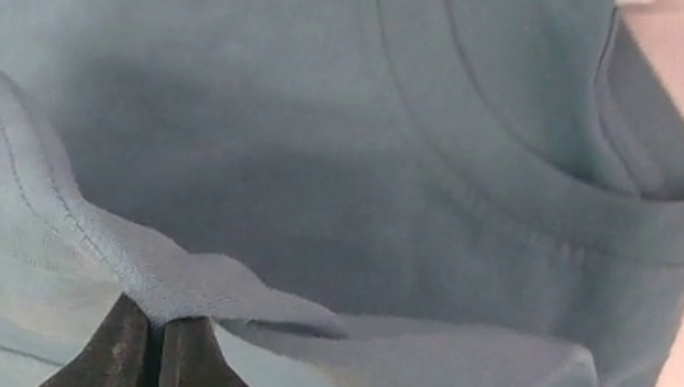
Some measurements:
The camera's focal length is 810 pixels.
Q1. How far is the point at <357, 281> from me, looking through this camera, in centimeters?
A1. 29.1 cm

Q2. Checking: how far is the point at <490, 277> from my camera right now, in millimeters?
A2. 293 mm

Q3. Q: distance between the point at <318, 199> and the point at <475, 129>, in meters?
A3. 0.057 m

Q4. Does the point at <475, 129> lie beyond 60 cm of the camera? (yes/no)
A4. no

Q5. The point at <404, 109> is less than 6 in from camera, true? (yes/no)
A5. no

